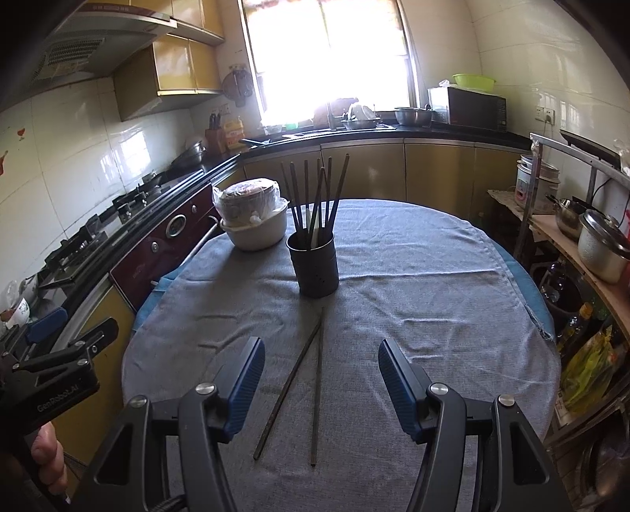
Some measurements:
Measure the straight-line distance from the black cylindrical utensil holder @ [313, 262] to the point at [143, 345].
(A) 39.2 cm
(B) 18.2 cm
A
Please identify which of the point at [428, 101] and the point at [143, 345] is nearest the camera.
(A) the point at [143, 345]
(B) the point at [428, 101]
A
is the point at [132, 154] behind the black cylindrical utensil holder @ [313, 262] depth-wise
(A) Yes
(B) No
A
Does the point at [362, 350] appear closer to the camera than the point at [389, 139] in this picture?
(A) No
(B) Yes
B
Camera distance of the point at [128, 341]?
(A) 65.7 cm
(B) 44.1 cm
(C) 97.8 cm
B
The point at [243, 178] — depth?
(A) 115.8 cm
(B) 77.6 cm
A
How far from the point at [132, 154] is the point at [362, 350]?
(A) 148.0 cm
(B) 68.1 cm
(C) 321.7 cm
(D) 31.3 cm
A
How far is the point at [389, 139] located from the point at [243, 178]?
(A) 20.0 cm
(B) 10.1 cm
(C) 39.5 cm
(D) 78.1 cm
D
